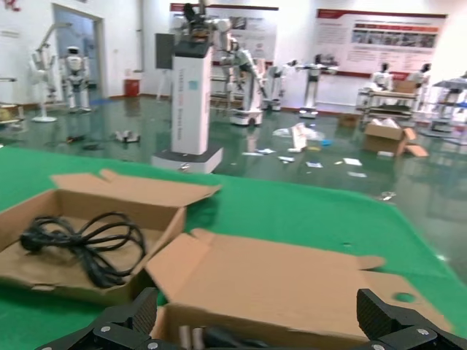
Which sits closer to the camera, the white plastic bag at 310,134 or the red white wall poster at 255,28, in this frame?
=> The white plastic bag.
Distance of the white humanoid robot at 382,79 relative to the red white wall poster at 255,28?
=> 289.9 centimeters.
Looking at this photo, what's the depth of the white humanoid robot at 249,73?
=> 531.0 centimeters.
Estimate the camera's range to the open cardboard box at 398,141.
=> 440.7 centimeters.
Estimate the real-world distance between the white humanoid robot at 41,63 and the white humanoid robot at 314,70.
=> 531.3 centimeters.
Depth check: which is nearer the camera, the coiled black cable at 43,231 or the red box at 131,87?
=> The coiled black cable.
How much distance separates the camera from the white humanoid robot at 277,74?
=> 633.3 centimeters.
